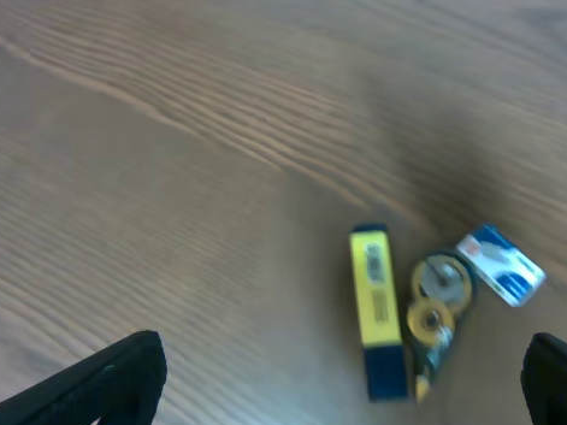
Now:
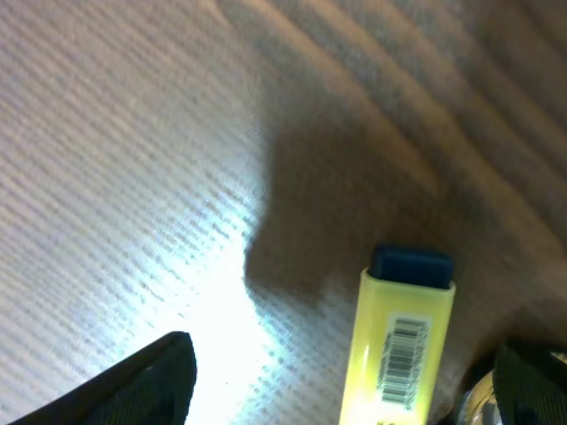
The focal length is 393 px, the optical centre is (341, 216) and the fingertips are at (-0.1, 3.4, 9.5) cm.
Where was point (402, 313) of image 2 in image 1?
[368, 242]
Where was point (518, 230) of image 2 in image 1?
[407, 215]
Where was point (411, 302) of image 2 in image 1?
[370, 238]
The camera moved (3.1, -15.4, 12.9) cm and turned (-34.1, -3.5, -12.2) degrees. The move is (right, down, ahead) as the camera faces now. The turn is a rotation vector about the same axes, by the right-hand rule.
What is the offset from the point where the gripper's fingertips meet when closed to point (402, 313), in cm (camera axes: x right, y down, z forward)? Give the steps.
In image 1: (368, 242)
Lens distortion: small
Corrected for the turn = (368, 242) rotated by (34.1, 3.5, 12.2) degrees = (420, -3)
Parallax in y = -3 - 313 = -316 px
Pixels from centre = -3 - 216 = -219 px
Depth = (focal length * move down - pixels from centre * move ahead) / parallax = (393 * (-15.4) - (-219) * 12.9) / (-316) = (-6052.2 - (-2825.1)) / (-316) = -3227.1 / (-316) = 10.2 cm
Right of the camera = (x - centre x) * depth / focal length = (402 - 341) * 10.2 / 393 = 1.6 cm
Down from the camera = (y - centre y) * depth / focal length = (313 - 216) * 10.2 / 393 = 2.5 cm
Offset = (right, down, depth) - fingertips = (1.6, 2.5, 10.2) - (-0.1, 3.4, 9.5) = (1.7, -0.9, 0.7) cm
Between the fingers? maybe
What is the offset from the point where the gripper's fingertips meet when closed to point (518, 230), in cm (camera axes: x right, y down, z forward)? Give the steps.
In image 1: (407, 215)
Lens distortion: small
Corrected for the turn = (407, 215) rotated by (34.1, 3.5, 12.2) degrees = (475, -29)
Parallax in y = -29 - 230 = -259 px
Pixels from centre = -29 - 216 = -245 px
Depth = (focal length * move down - pixels from centre * move ahead) / parallax = (393 * (-15.4) - (-245) * 12.9) / (-259) = (-6052.2 - (-3160.5)) / (-259) = -2891.7 / (-259) = 11.2 cm
Right of the camera = (x - centre x) * depth / focal length = (518 - 341) * 11.2 / 393 = 5.0 cm
Down from the camera = (y - centre y) * depth / focal length = (230 - 216) * 11.2 / 393 = 0.4 cm
Offset = (right, down, depth) - fingertips = (5.0, 0.4, 11.2) - (-0.1, 3.4, 9.5) = (5.1, -3.0, 1.7) cm
Between the fingers? no
